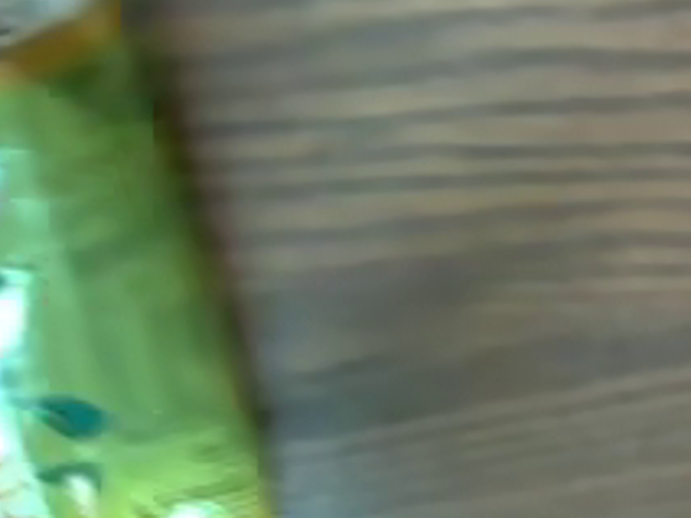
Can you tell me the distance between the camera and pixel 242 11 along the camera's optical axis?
0.195 m

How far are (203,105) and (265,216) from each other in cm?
2.5

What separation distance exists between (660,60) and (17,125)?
0.125m

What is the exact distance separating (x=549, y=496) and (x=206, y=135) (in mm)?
109

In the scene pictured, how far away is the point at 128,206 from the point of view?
0.545ft

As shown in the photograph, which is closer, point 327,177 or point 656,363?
point 327,177

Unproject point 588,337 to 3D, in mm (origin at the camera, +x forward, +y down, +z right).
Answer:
(229, 16, 48)

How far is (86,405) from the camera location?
16.2 cm

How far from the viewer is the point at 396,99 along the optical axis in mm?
206

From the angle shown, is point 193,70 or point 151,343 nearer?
point 151,343

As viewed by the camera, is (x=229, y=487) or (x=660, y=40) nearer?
(x=229, y=487)

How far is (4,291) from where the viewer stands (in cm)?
15.2

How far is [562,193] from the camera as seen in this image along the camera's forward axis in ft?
0.715

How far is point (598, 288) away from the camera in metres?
0.226

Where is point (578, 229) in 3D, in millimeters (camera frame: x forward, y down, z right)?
(221, -6, 44)

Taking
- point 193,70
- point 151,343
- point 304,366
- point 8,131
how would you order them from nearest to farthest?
point 8,131 → point 151,343 → point 193,70 → point 304,366

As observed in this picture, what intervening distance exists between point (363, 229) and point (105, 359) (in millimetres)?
68

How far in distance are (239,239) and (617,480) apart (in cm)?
9.9

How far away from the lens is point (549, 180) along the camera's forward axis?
8.53 inches

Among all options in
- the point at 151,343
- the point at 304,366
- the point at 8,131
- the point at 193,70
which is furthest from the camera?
the point at 304,366

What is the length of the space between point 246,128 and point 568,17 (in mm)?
63

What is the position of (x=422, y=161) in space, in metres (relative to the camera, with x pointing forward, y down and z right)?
(0.211, -0.019, 0.014)

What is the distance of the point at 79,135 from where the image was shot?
15.6 cm
